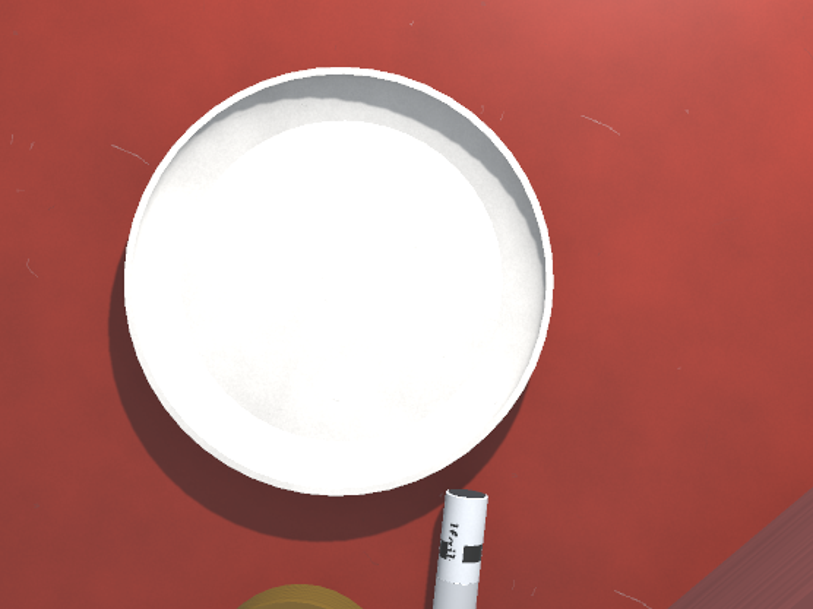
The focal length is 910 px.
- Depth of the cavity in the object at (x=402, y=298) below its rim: 0.8 centimeters
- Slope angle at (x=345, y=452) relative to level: 19 deg
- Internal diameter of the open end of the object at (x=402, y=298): 14.0 centimeters
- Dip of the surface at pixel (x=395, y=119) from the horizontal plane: 19 deg
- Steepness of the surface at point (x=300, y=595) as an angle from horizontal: 89 deg
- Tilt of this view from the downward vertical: 3 deg
